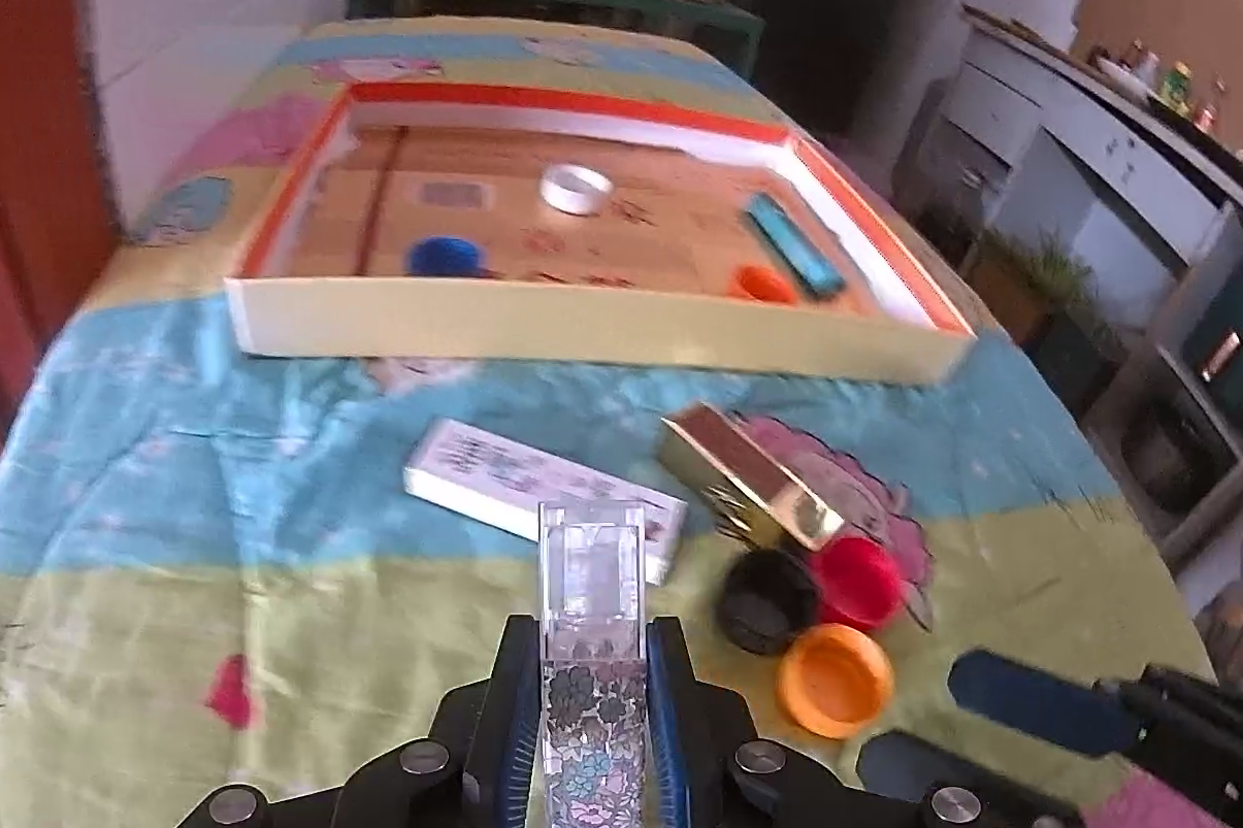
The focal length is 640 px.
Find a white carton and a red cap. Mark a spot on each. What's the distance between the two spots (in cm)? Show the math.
White carton: pixel (508, 481), depth: about 17.7 cm
Red cap: pixel (863, 584), depth: about 18.0 cm
Difference across the image: about 11.1 cm
Depth difference = 18.0 - 17.7 = 0.3 cm
Total distance = sqrt(difference across the image^2 + depth difference^2) = sqrt(11.1^2 + 0.3^2) = 11.1 cm
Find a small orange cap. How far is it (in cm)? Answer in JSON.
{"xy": [762, 283], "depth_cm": 27.1}
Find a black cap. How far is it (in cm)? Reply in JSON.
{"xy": [771, 599], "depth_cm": 16.9}
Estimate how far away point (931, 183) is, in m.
1.442
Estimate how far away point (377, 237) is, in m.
0.252
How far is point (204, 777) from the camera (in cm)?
11.5
